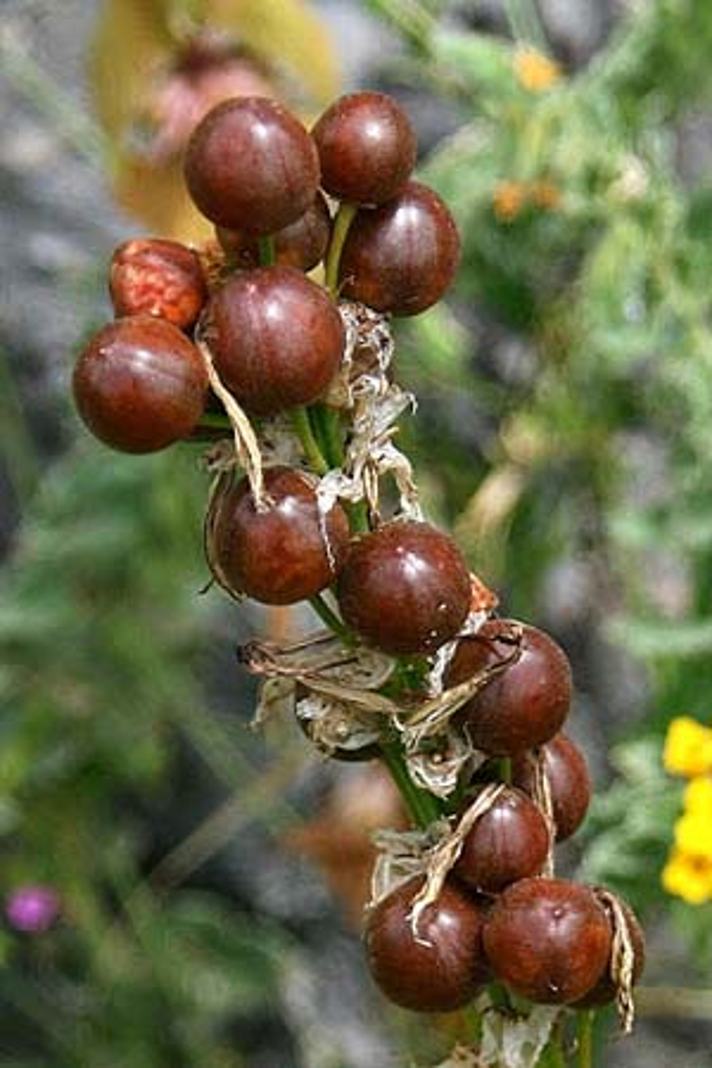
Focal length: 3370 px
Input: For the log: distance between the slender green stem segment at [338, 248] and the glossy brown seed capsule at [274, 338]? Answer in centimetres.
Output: 2.0cm.
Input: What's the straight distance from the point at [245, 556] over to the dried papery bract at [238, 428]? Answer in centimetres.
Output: 1.1cm.
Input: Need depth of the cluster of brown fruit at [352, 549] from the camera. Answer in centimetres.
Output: 29.4cm.
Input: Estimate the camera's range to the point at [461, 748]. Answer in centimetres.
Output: 30.7cm.
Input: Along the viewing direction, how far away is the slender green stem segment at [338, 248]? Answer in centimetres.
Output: 30.1cm.
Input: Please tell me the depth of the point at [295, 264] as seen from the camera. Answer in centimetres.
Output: 29.7cm.
